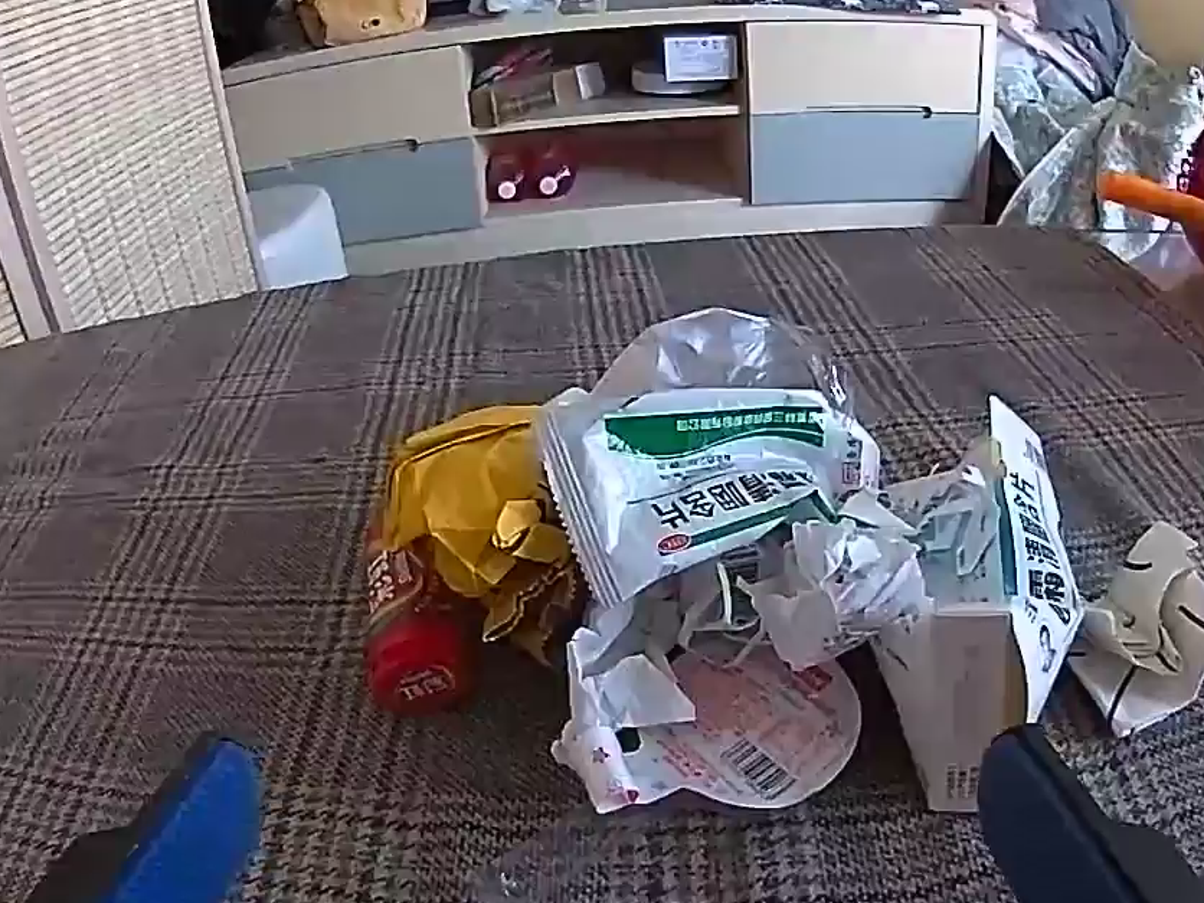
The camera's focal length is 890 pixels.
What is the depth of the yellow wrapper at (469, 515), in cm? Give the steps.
Actual span ≈ 7.4 cm
Opposite edges: (448, 421), (497, 637)
Apparent span = sqrt((497 - 448)^2 + (637 - 421)^2) = 221 px
Distance = focal length * actual span / apparent span = 890 * 7.4 / 221 = 29.8 cm
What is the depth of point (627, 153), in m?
1.77
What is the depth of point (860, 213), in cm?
162.1
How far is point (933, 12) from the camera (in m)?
1.38
